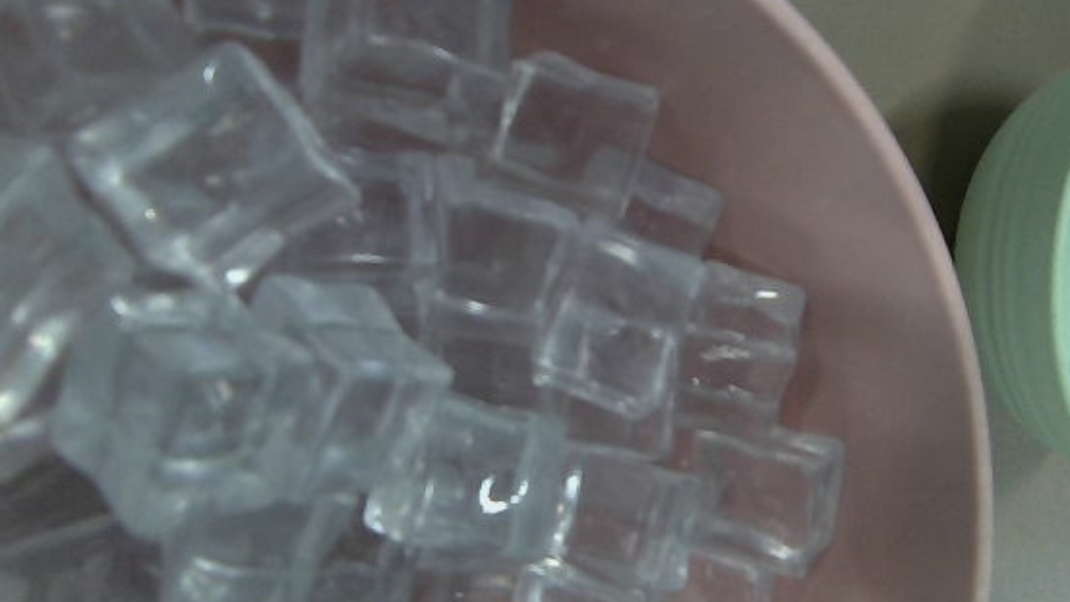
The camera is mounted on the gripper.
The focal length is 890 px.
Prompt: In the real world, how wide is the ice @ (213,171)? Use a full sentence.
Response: The real-world width of the ice @ (213,171) is close to 2.6 centimetres.

